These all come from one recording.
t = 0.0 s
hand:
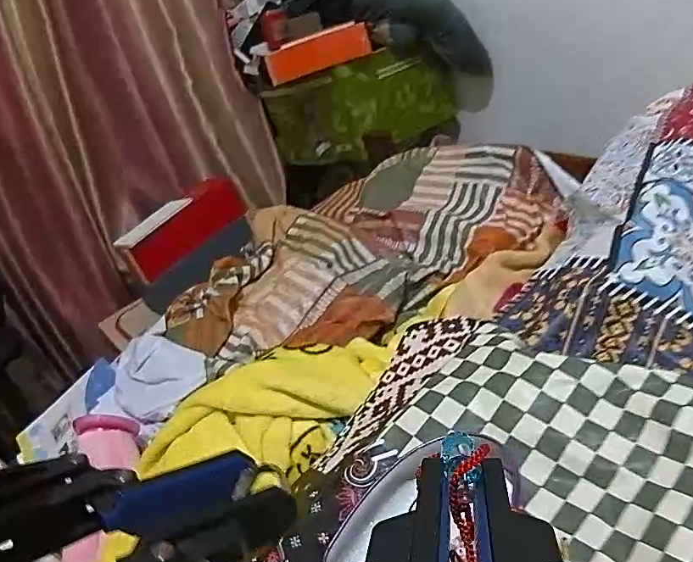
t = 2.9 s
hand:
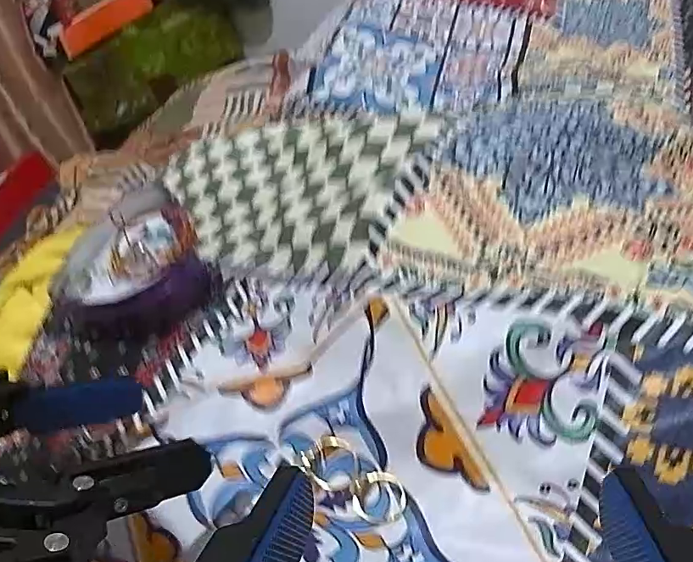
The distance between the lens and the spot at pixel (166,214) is 0.3 m.
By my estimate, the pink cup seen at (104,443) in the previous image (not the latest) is 0.6 m from the camera.
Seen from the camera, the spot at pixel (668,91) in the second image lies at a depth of 0.4 m.
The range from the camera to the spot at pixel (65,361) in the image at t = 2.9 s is 0.3 m.
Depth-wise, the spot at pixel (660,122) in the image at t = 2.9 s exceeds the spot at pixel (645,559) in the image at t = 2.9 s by 0.2 m.
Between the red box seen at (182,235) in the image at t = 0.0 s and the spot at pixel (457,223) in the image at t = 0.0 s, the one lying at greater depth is the red box seen at (182,235) in the image at t = 0.0 s.
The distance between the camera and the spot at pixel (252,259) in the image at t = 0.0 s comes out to 0.9 m.
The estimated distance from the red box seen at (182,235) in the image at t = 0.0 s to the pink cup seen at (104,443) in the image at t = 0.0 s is 0.6 m.
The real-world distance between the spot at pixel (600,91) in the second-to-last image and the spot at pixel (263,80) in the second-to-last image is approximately 1.0 m.
